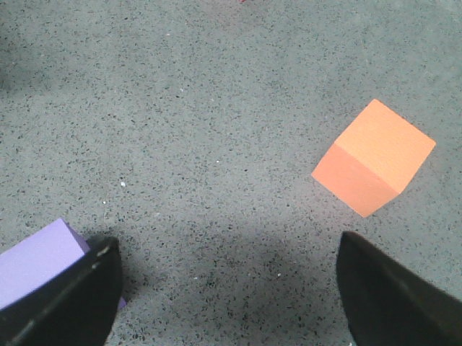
Measure the width of the orange cube at (374,158) from the image.
0.059m
Where along the depth axis is the orange cube at (374,158), counting from the camera?
0.269m
